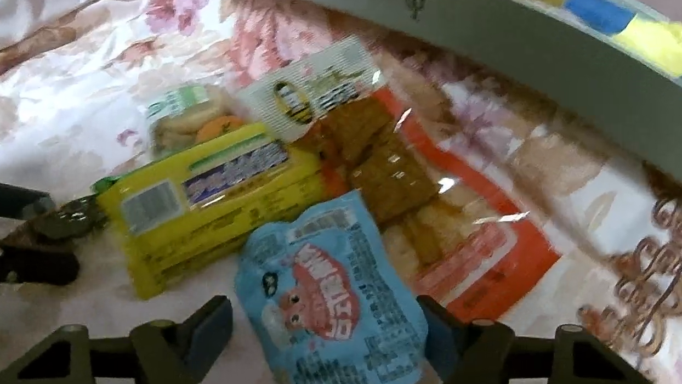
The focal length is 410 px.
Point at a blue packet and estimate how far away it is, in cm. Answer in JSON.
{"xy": [340, 329], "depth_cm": 12.4}
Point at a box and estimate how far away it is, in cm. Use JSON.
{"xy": [630, 96], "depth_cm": 11.4}
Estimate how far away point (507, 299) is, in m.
0.159
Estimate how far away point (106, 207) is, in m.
0.156
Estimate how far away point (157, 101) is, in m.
0.226
